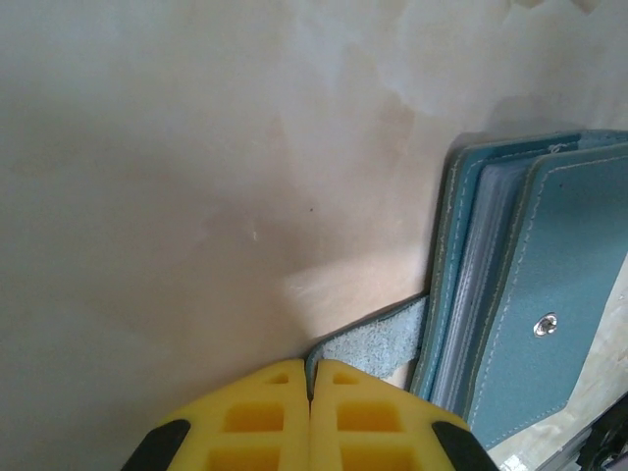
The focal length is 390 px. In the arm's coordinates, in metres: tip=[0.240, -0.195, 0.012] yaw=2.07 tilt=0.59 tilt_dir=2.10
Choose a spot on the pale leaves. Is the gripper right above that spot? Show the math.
Pale leaves: pixel (481, 285)
Going straight down, the gripper lands at: (306, 374)
Offset right in the picture ≈ 0.043 m
Offset up in the picture ≈ 0.019 m
Picture right, in the arm's axes = (cos(yaw), sin(yaw)) = (cos(2.07), sin(2.07)) = (-0.479, 0.878)
Picture up, in the arm's axes = (-sin(yaw), cos(yaw)) = (-0.878, -0.479)
Move = offset right · picture right + offset up · picture up = 0.043 · (-0.479, 0.878) + 0.019 · (-0.878, -0.479) = (-0.037, 0.029) m
New position = tip + move = (0.240, -0.195) + (-0.037, 0.029) = (0.203, -0.166) m
Distance to move = √((-0.037)² + 0.029²) = 0.047 m
Lined up (within 0.02 m)? 0.047 ≥ 0.02, so no
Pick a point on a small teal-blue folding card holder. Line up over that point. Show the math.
Small teal-blue folding card holder: pixel (535, 294)
Going straight down, the gripper lands at: (306, 374)
Offset right in the picture ≈ 0.060 m
Offset up in the picture ≈ 0.013 m
Picture right, in the arm's axes = (cos(yaw), sin(yaw)) = (cos(2.07), sin(2.07)) = (-0.479, 0.878)
Picture up, in the arm's axes = (-sin(yaw), cos(yaw)) = (-0.878, -0.479)
Move = offset right · picture right + offset up · picture up = 0.060 · (-0.479, 0.878) + 0.013 · (-0.878, -0.479) = (-0.040, 0.046) m
New position = tip + move = (0.240, -0.195) + (-0.040, 0.046) = (0.200, -0.149) m
Distance to move = √((-0.040)² + 0.046²) = 0.061 m
Lined up already (within 0.02 m)? 0.061 ≥ 0.02, so no
